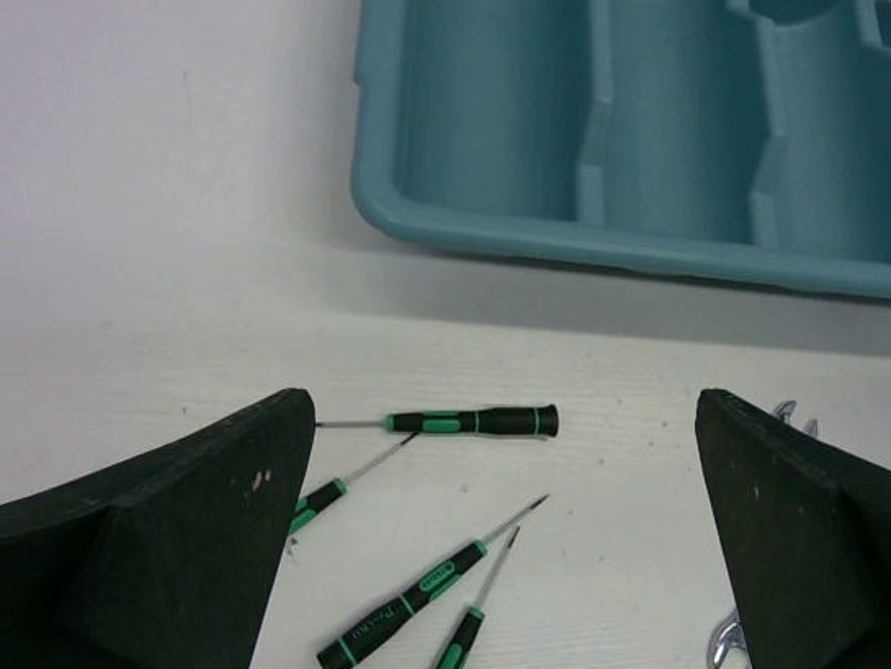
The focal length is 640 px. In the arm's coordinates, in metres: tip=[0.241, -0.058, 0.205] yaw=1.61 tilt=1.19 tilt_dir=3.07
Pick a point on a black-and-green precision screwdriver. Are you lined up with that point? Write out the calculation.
Black-and-green precision screwdriver: pixel (386, 619)
Where the gripper would land, going straight down: (407, 472)
Error right in the picture ≈ -0.009 m
Error up in the picture ≈ -0.074 m
Picture right, in the arm's axes = (cos(yaw), sin(yaw)) = (cos(1.61), sin(1.61)) = (-0.039, 0.999)
Picture up, in the arm's axes = (-sin(yaw), cos(yaw)) = (-0.999, -0.039)
Move = error right × picture right + error up × picture up = -0.009 × (-0.039, 0.999) + (-0.074) × (-0.999, -0.039) = (0.074, -0.006) m
New position = tip + move = (0.241, -0.058) + (0.074, -0.006) = (0.315, -0.064) m
Distance to move = √(0.074² + (-0.006)²) = 0.074 m
Lined up (within 0.02 m)? 0.074 ≥ 0.02, so no
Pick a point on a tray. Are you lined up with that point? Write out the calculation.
Tray: pixel (648, 102)
Where the gripper would land, going straight down: (407, 472)
Error right in the picture ≈ 0.156 m
Error up in the picture ≈ 0.262 m
Picture right, in the arm's axes = (cos(yaw), sin(yaw)) = (cos(1.61), sin(1.61)) = (-0.039, 0.999)
Picture up, in the arm's axes = (-sin(yaw), cos(yaw)) = (-0.999, -0.039)
Move = error right × picture right + error up × picture up = 0.156 × (-0.039, 0.999) + 0.262 × (-0.999, -0.039) = (-0.268, 0.146) m
New position = tip + move = (0.241, -0.058) + (-0.268, 0.146) = (-0.027, 0.088) m
Distance to move = √((-0.268)² + 0.146²) = 0.305 m
Lined up (within 0.02 m)? 0.305 ≥ 0.02, so no
